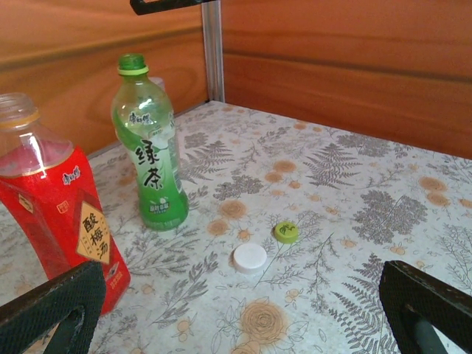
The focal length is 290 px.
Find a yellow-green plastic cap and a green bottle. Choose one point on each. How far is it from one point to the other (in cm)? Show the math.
Yellow-green plastic cap: pixel (285, 232), depth ≈ 36.9 cm
Green bottle: pixel (141, 106), depth ≈ 29.6 cm
Gap across the image ≈ 21.6 cm
Depth gap = 36.9 - 29.6 = 7.3 cm
Total distance = √(gap across the image² + depth gap²) = √(21.6² + 7.3²) = 22.8 cm
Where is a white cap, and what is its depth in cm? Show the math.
Pixel: (249, 256)
Edge pixels: (234, 258), (266, 258)
Size in pixels = 266 - 234 = 32 px
Actual size ≈ 3.8 cm
Depth = focal length × actual size / size in pixels = 290 × 3.8 / 32 = 34.4 cm
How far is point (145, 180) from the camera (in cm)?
34.5
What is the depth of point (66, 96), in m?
0.536
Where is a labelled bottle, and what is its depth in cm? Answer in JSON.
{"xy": [48, 192], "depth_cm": 20.3}
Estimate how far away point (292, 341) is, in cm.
26.6
